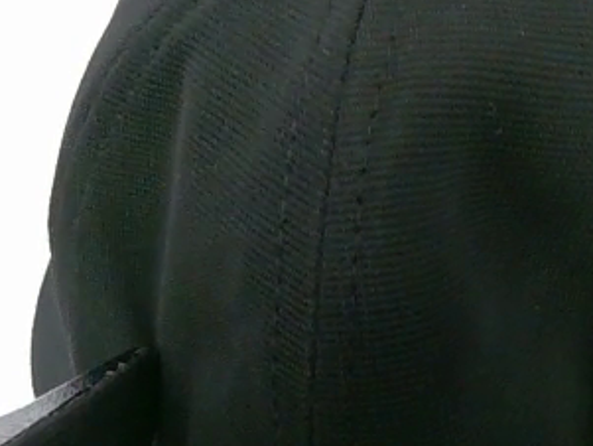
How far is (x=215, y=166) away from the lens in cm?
11.6

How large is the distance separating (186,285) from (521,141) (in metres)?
0.055

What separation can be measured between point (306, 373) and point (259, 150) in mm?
33

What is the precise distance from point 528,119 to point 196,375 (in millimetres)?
65

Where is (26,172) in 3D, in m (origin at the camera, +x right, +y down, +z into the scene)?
(-0.136, -0.025, 0.413)

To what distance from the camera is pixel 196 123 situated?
0.119m

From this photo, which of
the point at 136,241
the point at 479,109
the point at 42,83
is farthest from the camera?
the point at 42,83

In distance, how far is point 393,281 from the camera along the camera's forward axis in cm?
10.8

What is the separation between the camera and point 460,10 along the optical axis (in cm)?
10.8

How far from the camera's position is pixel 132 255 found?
133mm

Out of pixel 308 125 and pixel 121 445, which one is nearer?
pixel 308 125

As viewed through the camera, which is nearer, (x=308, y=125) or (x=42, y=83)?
(x=308, y=125)

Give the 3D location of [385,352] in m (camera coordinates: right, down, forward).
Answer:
(0.013, 0.019, 0.110)

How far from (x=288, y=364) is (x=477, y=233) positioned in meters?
0.033

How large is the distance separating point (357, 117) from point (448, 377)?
0.040 meters

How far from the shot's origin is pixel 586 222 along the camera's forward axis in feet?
0.372

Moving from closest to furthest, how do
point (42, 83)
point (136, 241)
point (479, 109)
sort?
1. point (479, 109)
2. point (136, 241)
3. point (42, 83)

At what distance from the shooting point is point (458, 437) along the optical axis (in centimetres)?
11.4

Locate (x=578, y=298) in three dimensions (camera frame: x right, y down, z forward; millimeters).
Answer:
(44, 12, 116)

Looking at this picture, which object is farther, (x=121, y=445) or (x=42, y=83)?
(x=42, y=83)

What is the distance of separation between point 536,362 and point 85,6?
399mm

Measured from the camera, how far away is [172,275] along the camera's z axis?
0.406ft

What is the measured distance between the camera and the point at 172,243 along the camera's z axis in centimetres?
12.3
